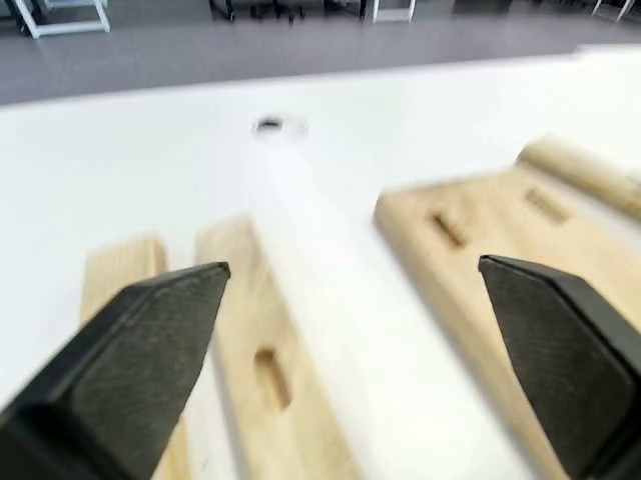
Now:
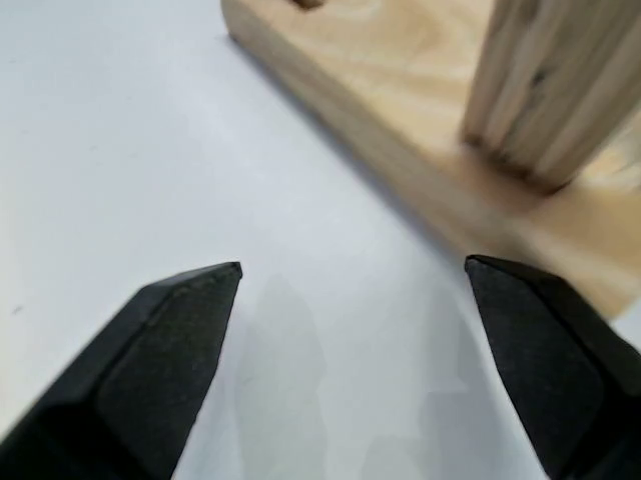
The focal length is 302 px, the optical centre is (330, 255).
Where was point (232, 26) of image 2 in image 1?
[382, 217]
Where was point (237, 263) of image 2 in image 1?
on the gripper
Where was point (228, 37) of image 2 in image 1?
[373, 217]
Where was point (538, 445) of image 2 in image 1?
on the gripper
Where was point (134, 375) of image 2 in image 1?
on the gripper
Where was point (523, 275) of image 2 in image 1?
on the gripper
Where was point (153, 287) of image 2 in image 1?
on the gripper
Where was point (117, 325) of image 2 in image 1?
on the gripper
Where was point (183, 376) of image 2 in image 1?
on the gripper
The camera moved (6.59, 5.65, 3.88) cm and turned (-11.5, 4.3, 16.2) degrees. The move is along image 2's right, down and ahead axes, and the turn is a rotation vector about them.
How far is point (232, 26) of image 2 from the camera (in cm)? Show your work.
In image 1: (382, 217)
Lens distortion: small
Without the rotation = (382, 217) rotated by (11.5, -4.3, -16.2) degrees = (339, 144)
Shift in y = 144 − 26 = 118 px
Pixels from centre = 144 − 255 = -111 px
Depth = (focal length × move down − pixels from centre × move ahead) ÷ shift = (302 × 5.65 − (-111) × 3.88) ÷ 118 = (1706.3 − (-430.68)) ÷ 118 = 2136.98 ÷ 118 = 18.1 cm
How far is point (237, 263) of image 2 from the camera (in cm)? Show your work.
In image 1: it moves with the camera, so can't triangulate
Depth ≈ 9.5 cm
